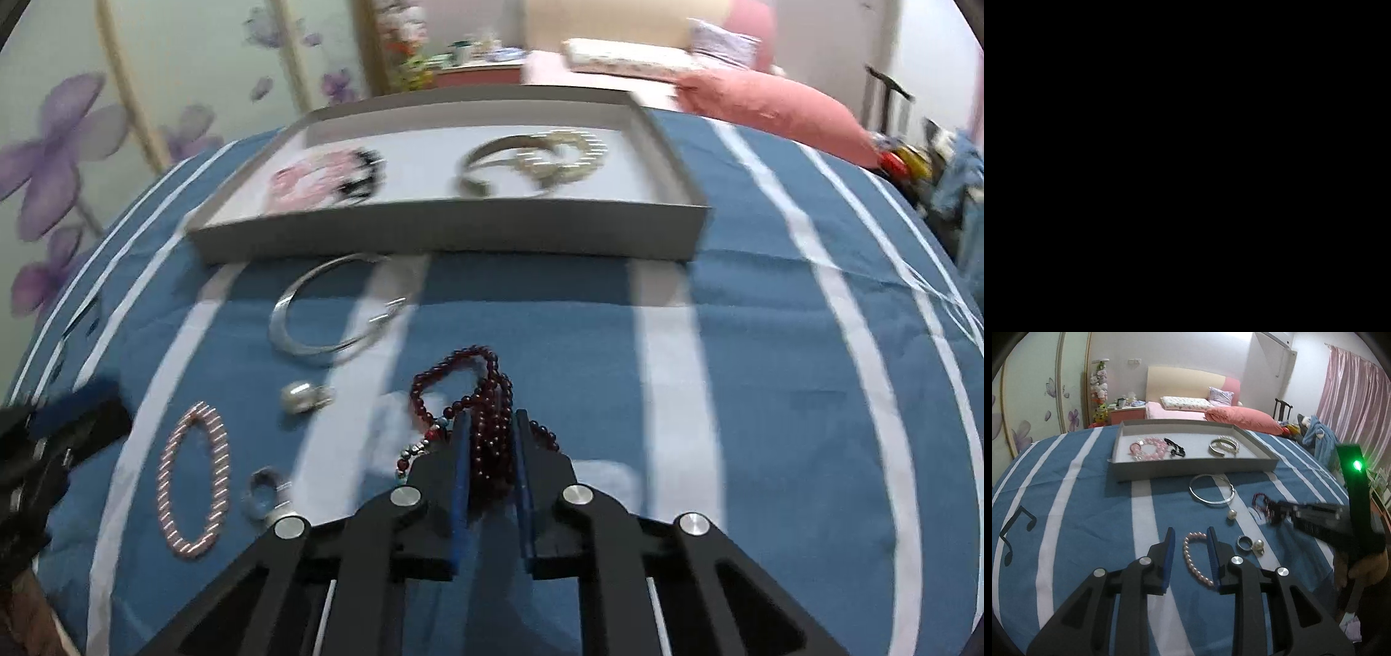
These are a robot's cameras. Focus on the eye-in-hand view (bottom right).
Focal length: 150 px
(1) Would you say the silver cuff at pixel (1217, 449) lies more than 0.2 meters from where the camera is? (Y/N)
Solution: Y
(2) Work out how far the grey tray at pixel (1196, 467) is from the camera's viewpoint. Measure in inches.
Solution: It's roughly 9.4 inches from the lens.
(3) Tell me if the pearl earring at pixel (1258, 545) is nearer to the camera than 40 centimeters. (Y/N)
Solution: Y
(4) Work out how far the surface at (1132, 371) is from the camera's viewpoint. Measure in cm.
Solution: The camera is 147.8 centimeters from the surface at (1132, 371).
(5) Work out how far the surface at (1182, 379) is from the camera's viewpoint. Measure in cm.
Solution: The camera is 173.4 centimeters from the surface at (1182, 379).
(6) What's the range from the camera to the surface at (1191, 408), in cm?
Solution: Approximately 168.8 centimeters.
